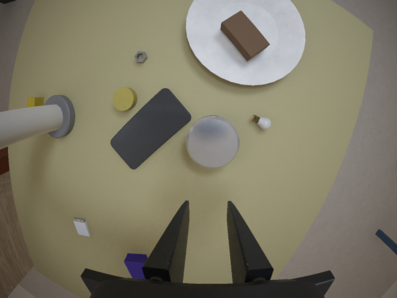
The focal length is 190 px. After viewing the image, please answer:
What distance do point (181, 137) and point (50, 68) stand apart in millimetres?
336

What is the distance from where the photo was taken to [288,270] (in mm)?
1471

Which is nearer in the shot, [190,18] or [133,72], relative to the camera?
[190,18]

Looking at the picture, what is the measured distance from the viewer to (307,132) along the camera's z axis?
0.318 meters

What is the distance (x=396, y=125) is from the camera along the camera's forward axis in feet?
3.517

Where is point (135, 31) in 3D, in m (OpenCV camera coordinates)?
(-0.116, -0.210, 0.292)

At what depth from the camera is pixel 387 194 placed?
1.234 meters

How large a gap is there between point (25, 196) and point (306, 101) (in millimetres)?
760

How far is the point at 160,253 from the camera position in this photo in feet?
0.219

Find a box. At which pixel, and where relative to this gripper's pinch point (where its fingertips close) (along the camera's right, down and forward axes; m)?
[244, 35], offset (0.060, -0.216, 0.119)

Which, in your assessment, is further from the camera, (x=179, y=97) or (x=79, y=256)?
(x=79, y=256)

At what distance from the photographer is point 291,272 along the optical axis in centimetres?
147.9

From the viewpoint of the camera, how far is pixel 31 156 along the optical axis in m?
0.366

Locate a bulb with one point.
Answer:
[262,121]

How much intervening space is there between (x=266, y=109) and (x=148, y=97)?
20.5 centimetres

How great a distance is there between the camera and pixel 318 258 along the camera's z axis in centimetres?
143.1

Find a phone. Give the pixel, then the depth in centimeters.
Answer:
(150,128), 32.5 centimeters

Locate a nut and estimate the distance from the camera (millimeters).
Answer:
(139, 54), 298 millimeters

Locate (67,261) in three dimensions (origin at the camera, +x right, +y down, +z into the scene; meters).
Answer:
(-0.432, 0.358, 0.450)

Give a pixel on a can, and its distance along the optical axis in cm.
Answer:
(213, 142), 29.7 cm

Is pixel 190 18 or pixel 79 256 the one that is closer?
pixel 190 18

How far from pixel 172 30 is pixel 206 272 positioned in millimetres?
529

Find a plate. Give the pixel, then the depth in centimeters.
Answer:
(227, 56), 29.1 centimeters
